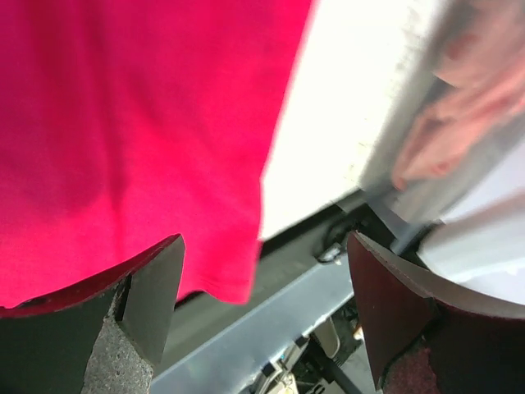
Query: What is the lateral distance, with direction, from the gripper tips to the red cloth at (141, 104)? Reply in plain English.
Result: Compared with the fingertips, the red cloth at (141, 104) sits off to the side by 5.5 centimetres to the left.
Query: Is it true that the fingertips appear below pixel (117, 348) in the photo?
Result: No.
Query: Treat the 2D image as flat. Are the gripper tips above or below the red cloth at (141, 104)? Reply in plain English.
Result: In the 2D image, the gripper tips are below the red cloth at (141, 104).
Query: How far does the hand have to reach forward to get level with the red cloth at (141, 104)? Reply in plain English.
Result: Along the gripper's pointing direction, the red cloth at (141, 104) lies ahead of the fingertips by 4.3 centimetres.
